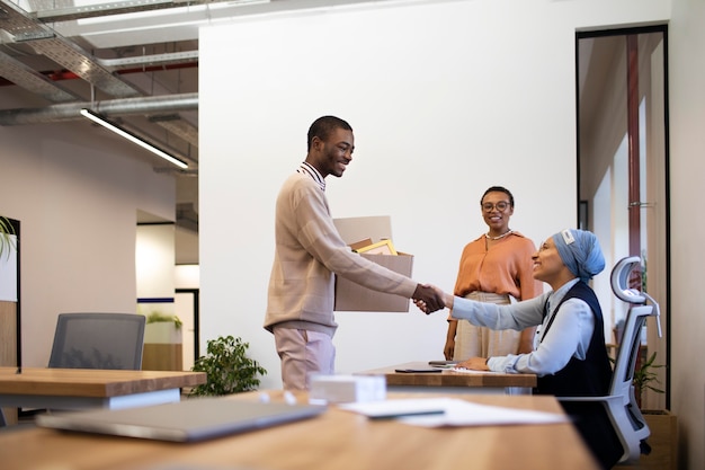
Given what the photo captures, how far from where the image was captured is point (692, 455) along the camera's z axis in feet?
15.1

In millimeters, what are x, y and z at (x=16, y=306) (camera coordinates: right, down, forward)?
(-3564, 752, 8500)

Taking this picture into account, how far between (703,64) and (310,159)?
2.52 m

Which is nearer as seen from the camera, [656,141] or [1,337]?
[656,141]

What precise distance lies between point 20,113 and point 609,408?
742 cm

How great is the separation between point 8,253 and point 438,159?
13.8 ft

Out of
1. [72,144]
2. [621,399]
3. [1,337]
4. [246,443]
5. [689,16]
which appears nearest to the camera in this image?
[246,443]

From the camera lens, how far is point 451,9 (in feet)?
19.6

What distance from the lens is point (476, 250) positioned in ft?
14.3

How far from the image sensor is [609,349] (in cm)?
884

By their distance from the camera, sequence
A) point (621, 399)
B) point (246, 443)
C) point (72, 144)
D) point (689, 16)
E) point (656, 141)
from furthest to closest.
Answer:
1. point (72, 144)
2. point (656, 141)
3. point (689, 16)
4. point (621, 399)
5. point (246, 443)

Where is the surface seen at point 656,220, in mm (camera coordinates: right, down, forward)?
(2138, -103, 5648)

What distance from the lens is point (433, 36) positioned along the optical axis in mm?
6016

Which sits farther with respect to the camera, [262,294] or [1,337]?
[1,337]

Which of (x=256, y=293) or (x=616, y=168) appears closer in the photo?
(x=256, y=293)

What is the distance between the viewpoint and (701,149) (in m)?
4.46

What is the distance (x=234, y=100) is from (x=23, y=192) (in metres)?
3.83

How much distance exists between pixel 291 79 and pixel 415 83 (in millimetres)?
982

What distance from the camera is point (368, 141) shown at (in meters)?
6.03

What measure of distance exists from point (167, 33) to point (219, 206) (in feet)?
5.27

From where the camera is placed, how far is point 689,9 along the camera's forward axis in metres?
4.80

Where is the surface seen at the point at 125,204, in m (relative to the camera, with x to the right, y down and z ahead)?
(-3.15, -0.42, 11.14)

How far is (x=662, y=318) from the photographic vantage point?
555cm
